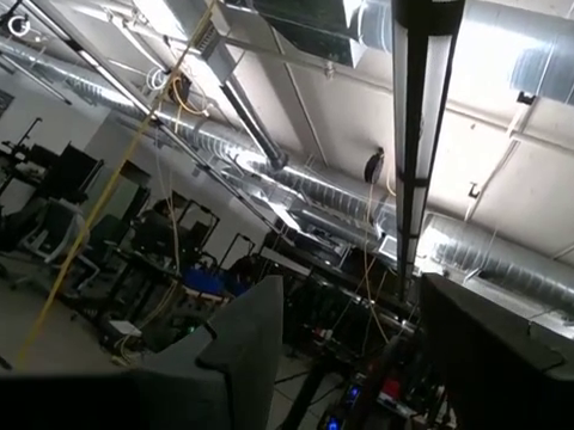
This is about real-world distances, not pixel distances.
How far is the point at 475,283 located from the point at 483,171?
2.08 meters

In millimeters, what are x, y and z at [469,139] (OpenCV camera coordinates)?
(1547, -644, 3169)

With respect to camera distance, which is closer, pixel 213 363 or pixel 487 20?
pixel 213 363

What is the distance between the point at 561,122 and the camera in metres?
2.52

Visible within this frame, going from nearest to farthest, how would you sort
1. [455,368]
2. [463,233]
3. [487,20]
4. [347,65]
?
[455,368]
[487,20]
[347,65]
[463,233]

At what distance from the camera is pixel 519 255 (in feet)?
14.38

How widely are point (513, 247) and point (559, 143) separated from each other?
206.8 cm

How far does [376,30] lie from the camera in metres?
1.85

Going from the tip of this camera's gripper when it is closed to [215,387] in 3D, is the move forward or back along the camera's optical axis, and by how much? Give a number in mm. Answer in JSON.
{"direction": "back", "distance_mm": 52}

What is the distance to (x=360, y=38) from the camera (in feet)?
6.39

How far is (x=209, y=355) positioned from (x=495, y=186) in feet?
13.43

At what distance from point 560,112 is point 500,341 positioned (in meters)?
3.07

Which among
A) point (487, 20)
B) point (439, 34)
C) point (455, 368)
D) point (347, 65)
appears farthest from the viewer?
point (347, 65)

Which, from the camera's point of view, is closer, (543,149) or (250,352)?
(250,352)

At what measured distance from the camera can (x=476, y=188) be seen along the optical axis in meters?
3.78

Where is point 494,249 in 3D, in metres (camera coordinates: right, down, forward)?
(2.504, 0.411, 4.474)

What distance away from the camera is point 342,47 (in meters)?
2.09

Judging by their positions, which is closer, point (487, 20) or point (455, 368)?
point (455, 368)

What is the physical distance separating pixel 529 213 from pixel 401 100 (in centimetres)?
299.2

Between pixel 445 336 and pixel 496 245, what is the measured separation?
506.4 centimetres

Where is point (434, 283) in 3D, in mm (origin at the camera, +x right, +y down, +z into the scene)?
(37, 17, 93)

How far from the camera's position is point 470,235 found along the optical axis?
14.994ft

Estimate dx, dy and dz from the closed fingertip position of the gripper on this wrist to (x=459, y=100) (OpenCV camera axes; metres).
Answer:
(1.298, -0.890, 2.742)

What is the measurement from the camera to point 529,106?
8.235 ft

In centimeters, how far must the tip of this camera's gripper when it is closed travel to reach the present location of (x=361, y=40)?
209.0

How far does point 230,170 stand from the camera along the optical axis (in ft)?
19.77

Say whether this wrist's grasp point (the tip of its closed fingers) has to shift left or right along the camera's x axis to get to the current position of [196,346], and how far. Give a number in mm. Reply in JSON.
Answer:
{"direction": "left", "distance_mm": 33}
